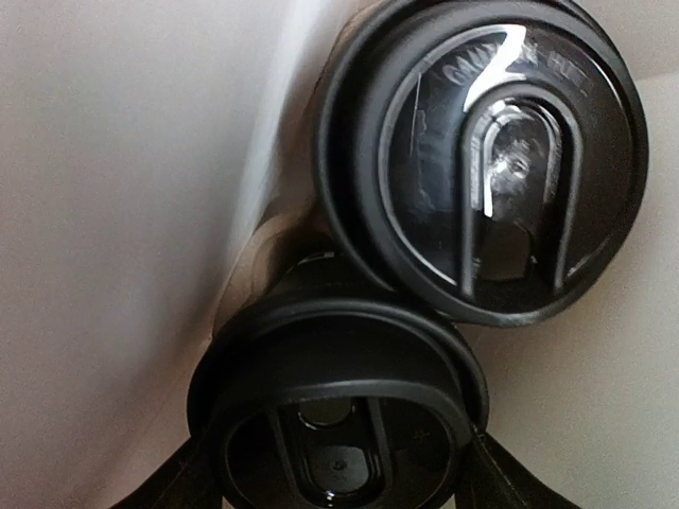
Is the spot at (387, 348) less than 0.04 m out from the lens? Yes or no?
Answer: No
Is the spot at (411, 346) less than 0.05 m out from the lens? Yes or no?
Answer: No
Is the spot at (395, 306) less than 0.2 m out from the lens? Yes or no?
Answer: Yes
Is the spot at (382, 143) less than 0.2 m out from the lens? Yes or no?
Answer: Yes
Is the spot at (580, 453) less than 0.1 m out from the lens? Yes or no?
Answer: No
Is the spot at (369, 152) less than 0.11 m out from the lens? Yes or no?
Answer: Yes
